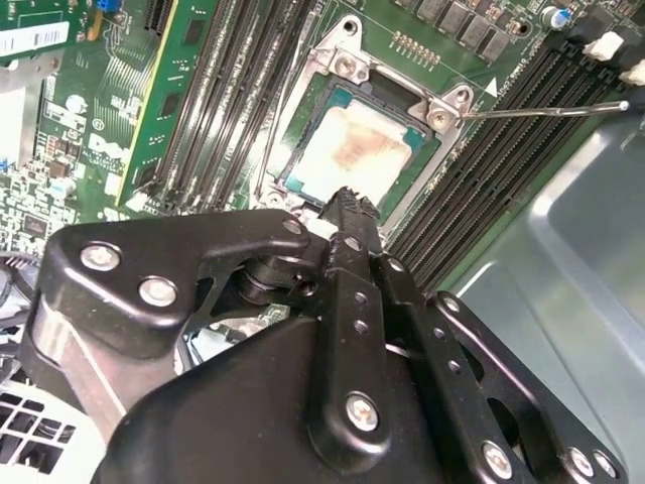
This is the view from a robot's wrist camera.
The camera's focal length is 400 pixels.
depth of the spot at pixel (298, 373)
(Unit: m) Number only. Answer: 0.071
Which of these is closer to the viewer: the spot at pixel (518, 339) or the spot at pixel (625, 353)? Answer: spot at pixel (625, 353)
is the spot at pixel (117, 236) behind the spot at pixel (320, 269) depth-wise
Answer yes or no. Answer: No
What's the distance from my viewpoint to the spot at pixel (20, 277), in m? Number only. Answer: 0.233
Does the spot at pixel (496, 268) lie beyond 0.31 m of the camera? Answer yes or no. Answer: No
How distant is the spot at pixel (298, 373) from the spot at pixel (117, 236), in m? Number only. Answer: 0.043
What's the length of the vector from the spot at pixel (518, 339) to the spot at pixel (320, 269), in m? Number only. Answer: 0.114
